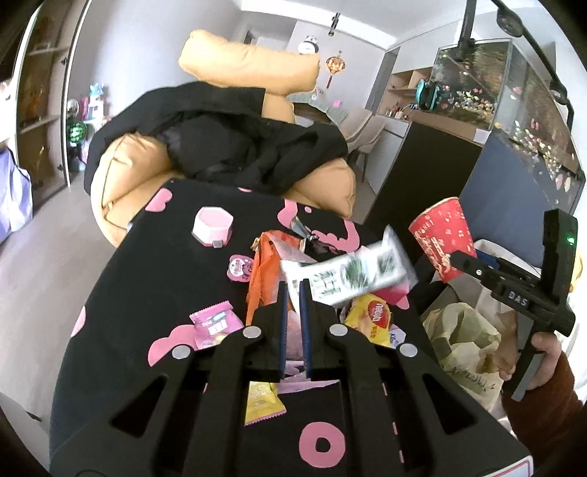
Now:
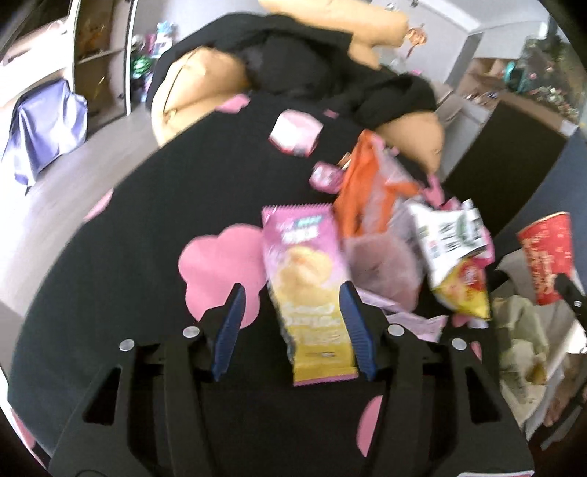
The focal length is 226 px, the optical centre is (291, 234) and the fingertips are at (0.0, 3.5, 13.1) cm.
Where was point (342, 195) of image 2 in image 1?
[250, 289]
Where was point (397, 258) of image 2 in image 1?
[296, 329]
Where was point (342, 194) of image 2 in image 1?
[250, 288]
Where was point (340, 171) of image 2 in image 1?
[250, 262]
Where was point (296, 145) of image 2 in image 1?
[214, 241]
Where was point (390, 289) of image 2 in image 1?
[297, 353]
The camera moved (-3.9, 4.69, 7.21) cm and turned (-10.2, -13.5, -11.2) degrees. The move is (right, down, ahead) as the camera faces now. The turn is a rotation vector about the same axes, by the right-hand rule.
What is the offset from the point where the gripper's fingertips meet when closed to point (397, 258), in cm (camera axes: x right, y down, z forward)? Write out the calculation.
Same point in image 1: (296, 329)
Lens distortion: too large to triangulate
Estimated depth ≈ 16.5 cm
Right of the camera ≈ 8.5 cm
Down from the camera ≈ 1.9 cm
From the fingertips = (right, down, depth) − fingertips = (8.5, 1.9, 16.5) − (0.0, 3.5, 13.1) = (8.5, -1.6, 3.4) cm
Between the fingers? no
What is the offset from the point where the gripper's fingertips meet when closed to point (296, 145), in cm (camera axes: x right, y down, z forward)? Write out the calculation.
Same point in image 1: (214, 241)
Lens distortion: too large to triangulate
Estimated depth ≈ 27.8 cm
Right of the camera ≈ 0.7 cm
Down from the camera ≈ -11.6 cm
From the fingertips = (right, down, depth) − fingertips = (0.7, -11.6, 27.8) − (0.0, 3.5, 13.1) = (0.7, -15.1, 14.7) cm
Between the fingers? no
